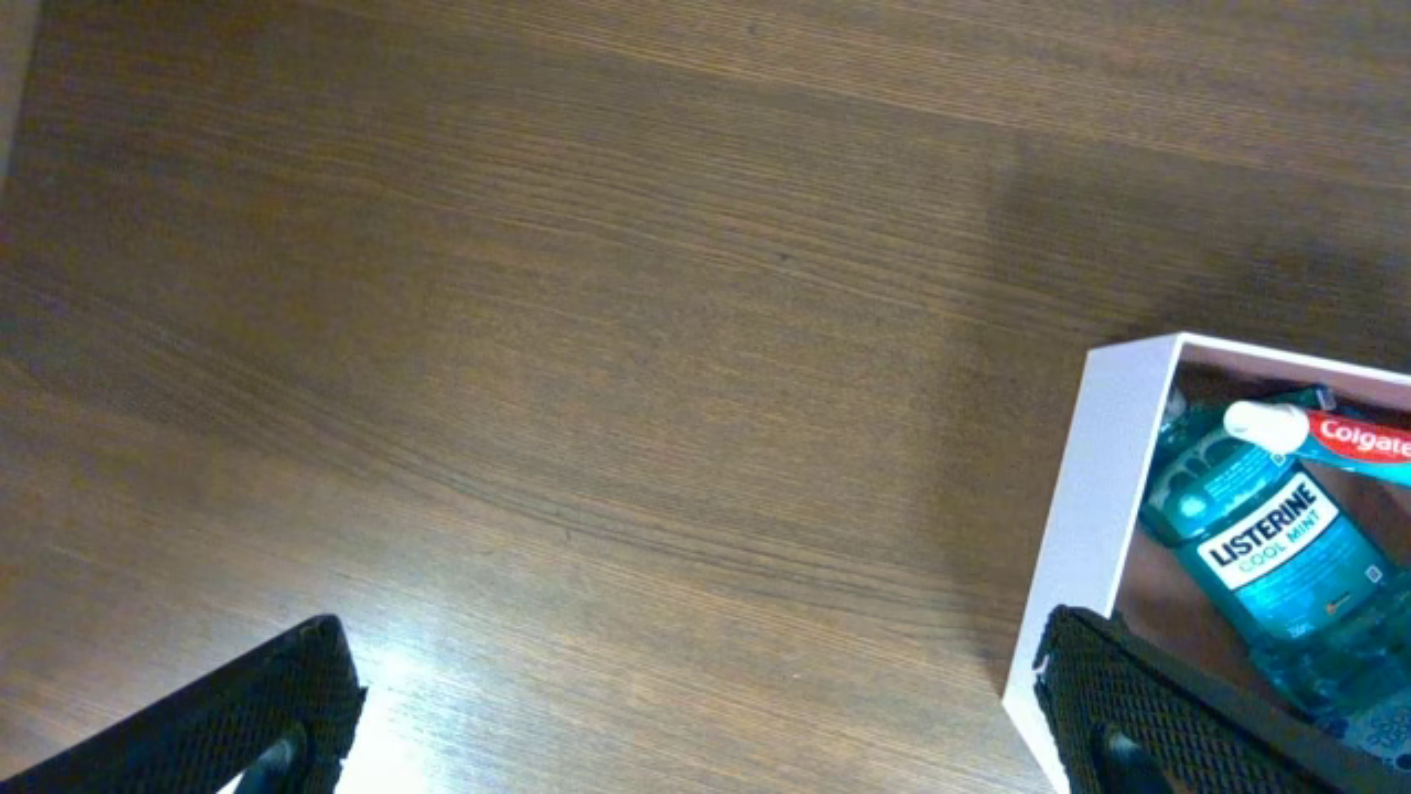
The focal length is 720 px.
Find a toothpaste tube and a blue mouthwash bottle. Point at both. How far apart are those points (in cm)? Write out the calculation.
Toothpaste tube: pixel (1363, 448), depth: about 30.0 cm
Blue mouthwash bottle: pixel (1301, 581), depth: about 31.6 cm
Offset in the image plane: about 6.2 cm
Depth offset = 31.6 - 30.0 = 1.6 cm
Total distance = sqrt(offset in the image plane^2 + depth offset^2) = sqrt(6.2^2 + 1.6^2) = 6.4 cm
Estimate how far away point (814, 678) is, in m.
0.385
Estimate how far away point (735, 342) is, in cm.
39.5
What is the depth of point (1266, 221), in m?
0.355
